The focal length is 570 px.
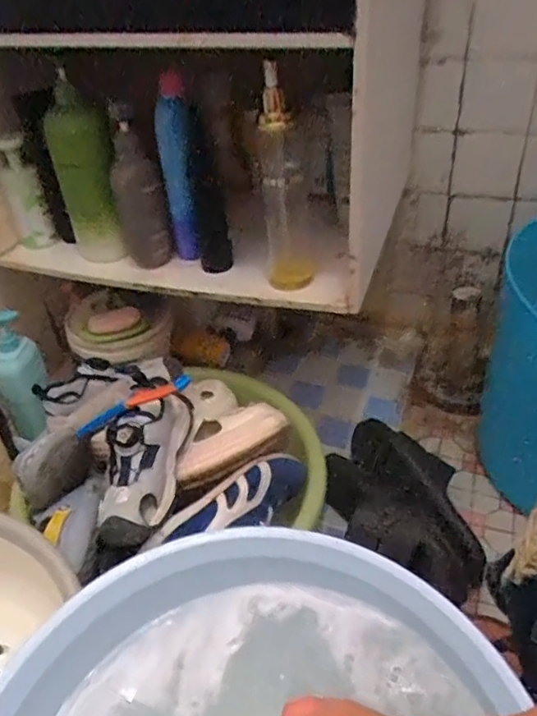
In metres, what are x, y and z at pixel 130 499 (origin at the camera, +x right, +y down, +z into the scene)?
(-0.148, 0.152, 0.610)

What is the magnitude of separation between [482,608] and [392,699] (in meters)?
0.372

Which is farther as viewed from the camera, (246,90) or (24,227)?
(24,227)

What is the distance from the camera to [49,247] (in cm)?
89.6

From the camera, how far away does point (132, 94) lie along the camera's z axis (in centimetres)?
69.6

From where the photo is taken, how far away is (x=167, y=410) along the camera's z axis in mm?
689

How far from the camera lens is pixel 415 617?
0.448 metres

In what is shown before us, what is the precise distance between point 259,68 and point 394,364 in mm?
749

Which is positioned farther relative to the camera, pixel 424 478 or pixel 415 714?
pixel 424 478

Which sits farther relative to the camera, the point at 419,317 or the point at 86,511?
the point at 419,317

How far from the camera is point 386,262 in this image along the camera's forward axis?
115.6cm

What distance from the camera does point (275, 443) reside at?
0.738 m

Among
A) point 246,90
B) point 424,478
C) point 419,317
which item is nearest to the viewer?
point 246,90

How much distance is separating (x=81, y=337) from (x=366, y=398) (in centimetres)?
53.3

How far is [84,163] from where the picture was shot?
767mm

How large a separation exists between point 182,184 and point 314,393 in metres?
0.511

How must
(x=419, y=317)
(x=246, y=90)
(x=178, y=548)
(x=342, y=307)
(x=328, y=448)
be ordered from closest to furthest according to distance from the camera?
1. (x=178, y=548)
2. (x=246, y=90)
3. (x=342, y=307)
4. (x=328, y=448)
5. (x=419, y=317)

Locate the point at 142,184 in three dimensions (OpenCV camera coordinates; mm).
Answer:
(-169, -232, 760)

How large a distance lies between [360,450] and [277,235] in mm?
338

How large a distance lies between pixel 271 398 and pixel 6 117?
1.782 feet

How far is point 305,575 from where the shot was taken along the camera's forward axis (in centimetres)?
48.8

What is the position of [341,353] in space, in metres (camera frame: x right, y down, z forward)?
(0.150, -0.009, 1.162)

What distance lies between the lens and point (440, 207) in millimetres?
1046
